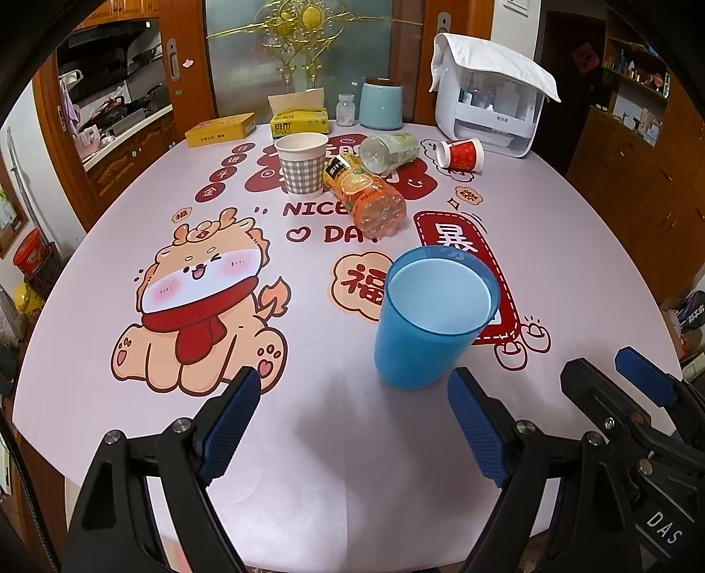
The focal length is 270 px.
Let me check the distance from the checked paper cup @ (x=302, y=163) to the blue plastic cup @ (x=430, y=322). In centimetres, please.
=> 27.6 centimetres
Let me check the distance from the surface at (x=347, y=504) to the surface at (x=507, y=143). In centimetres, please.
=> 80.0 centimetres
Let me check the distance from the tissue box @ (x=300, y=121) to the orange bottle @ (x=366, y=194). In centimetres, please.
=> 39.6 centimetres
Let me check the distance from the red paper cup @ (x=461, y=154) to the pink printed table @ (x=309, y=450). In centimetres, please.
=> 50.4 centimetres
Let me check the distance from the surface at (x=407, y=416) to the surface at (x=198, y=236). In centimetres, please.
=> 33.3 centimetres
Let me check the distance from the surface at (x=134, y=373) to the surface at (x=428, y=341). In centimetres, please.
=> 27.1 centimetres
